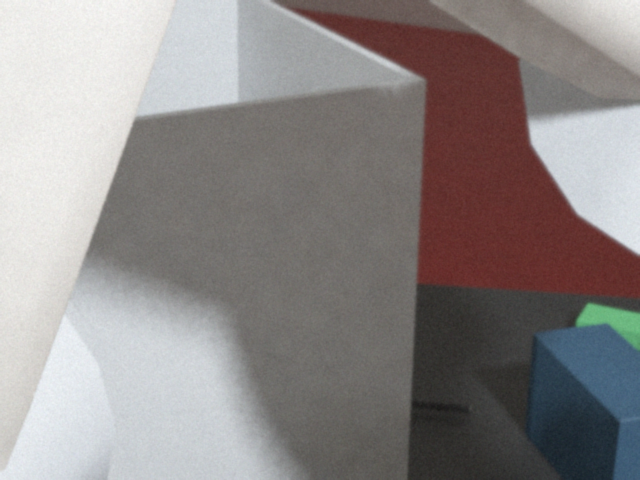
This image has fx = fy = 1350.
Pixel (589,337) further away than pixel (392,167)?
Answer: yes
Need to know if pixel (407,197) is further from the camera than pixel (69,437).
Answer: yes
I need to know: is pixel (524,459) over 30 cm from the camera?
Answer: yes
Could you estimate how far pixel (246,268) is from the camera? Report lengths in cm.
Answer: I'd say 59.3 cm.
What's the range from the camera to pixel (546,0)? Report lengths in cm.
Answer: Estimated at 32.9 cm.
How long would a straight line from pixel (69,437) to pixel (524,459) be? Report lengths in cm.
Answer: Roughly 35.6 cm in a straight line.
